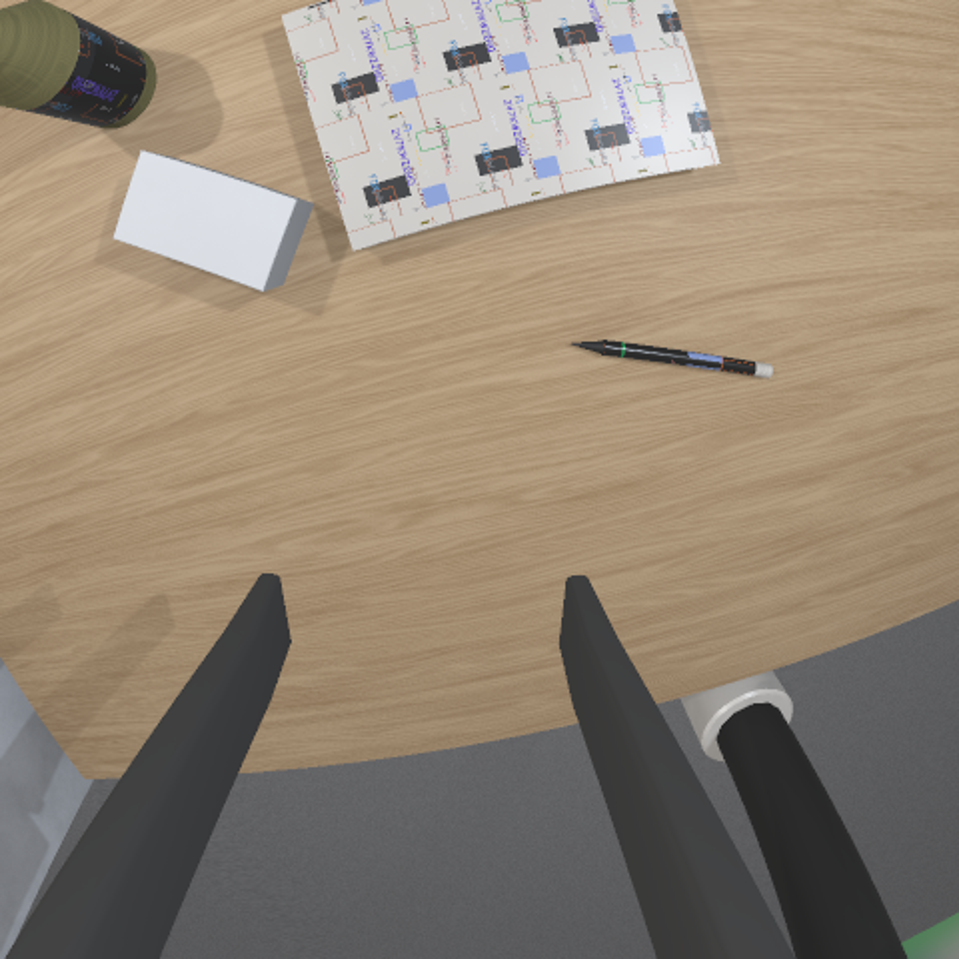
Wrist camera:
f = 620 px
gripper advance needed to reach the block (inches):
8.7
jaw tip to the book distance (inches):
11.2
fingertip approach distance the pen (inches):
10.1
